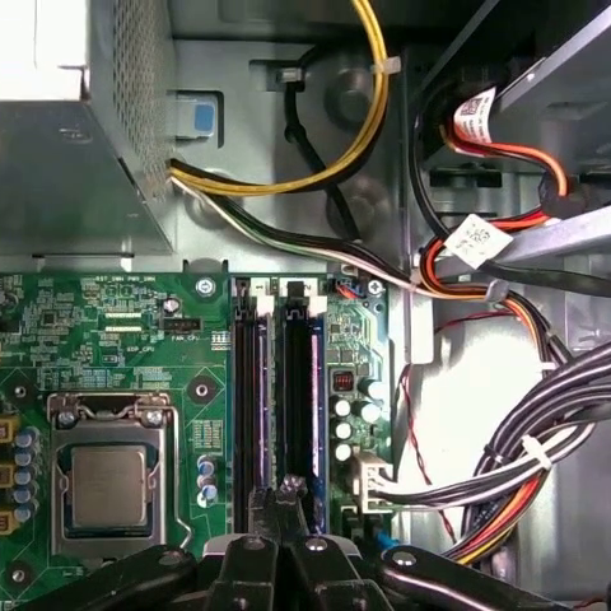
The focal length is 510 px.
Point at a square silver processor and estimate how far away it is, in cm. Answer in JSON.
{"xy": [108, 476], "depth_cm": 20.3}
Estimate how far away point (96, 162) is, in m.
0.100
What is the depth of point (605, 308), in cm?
17.3
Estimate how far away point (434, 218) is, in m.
0.160
